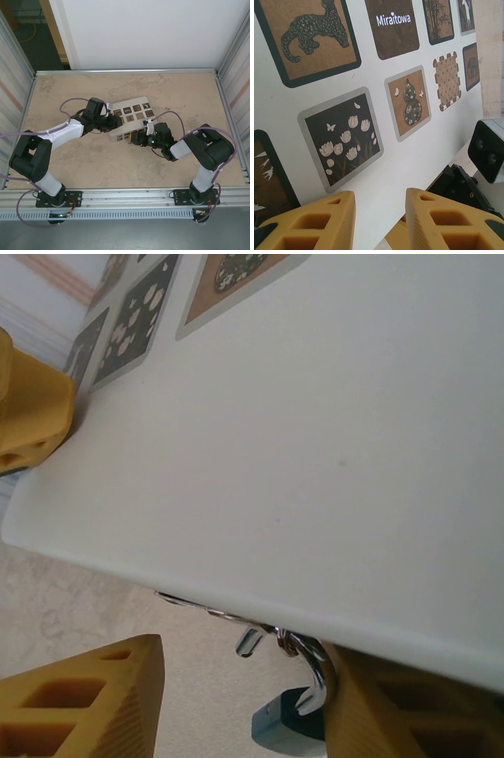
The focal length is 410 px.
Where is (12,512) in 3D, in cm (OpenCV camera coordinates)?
(-8.3, 0.2, 14.0)

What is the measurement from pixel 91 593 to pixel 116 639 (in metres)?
0.055

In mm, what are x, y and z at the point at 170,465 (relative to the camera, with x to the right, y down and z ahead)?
(-13, -6, 64)

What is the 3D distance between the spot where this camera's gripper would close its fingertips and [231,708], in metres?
0.068

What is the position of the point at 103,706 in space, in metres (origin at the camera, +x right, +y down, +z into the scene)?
(-0.023, 0.031, 0.062)

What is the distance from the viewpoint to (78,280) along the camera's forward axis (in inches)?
23.86

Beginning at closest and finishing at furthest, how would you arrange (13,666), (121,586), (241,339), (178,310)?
(241,339)
(178,310)
(121,586)
(13,666)

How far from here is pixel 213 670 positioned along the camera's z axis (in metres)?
0.161

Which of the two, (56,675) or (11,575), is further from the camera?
(11,575)

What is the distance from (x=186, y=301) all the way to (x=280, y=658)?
0.368 ft

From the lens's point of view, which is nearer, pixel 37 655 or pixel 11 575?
pixel 37 655

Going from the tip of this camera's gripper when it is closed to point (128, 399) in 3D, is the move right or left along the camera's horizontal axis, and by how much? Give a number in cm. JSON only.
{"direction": "left", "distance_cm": 2.5}

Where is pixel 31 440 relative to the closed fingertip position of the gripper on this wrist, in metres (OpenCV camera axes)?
(-0.058, -0.051, 0.017)

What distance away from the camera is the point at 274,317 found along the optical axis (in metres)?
0.056

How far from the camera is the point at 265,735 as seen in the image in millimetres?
102

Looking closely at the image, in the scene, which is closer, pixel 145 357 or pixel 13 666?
pixel 145 357

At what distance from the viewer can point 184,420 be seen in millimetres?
65

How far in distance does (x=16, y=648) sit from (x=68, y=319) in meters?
0.493

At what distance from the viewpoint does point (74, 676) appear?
7.2cm

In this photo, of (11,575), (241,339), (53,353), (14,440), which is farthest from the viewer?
(53,353)

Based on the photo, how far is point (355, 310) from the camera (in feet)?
0.146

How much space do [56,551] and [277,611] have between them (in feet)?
0.237

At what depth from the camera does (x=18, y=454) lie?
0.122m

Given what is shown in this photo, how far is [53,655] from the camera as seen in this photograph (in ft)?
0.909

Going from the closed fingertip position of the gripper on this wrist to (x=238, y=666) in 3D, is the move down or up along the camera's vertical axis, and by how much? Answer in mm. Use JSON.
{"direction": "down", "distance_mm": 26}
